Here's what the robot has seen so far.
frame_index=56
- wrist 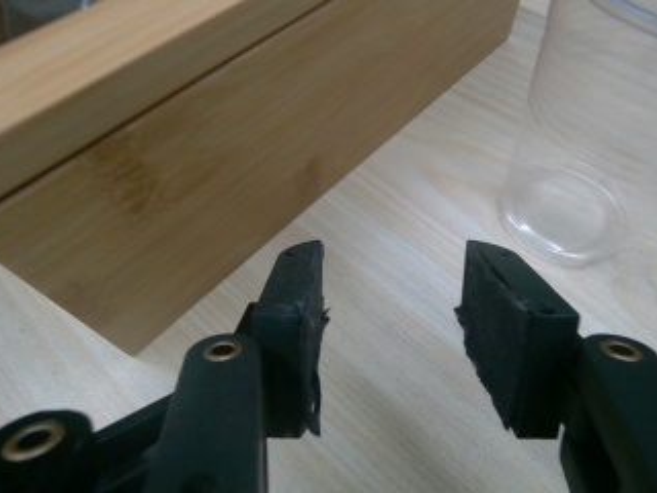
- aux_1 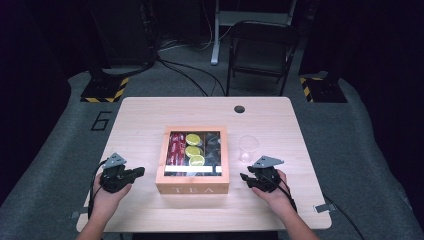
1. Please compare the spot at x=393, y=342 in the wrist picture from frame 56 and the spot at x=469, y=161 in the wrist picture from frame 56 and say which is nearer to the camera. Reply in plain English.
the spot at x=393, y=342 in the wrist picture from frame 56
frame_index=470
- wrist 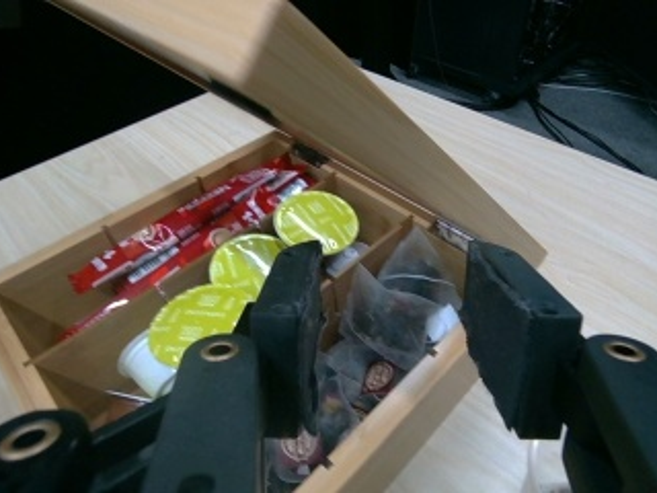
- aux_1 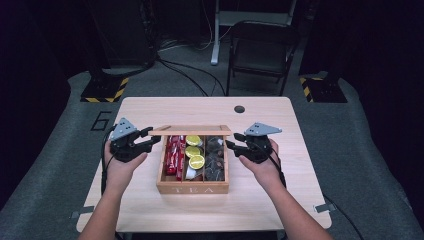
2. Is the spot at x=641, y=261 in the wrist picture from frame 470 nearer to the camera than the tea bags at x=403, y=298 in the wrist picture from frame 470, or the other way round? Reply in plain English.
The tea bags at x=403, y=298 in the wrist picture from frame 470 is the nearer one.
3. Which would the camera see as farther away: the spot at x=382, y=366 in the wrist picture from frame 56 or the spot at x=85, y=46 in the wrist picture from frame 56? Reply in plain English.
The farther one is the spot at x=382, y=366 in the wrist picture from frame 56.
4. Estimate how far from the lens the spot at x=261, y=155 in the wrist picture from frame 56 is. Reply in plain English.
About 13.7 centimeters from the camera.
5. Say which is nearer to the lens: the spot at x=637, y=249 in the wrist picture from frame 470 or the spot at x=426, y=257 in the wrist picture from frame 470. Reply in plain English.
The spot at x=426, y=257 in the wrist picture from frame 470 is closer.
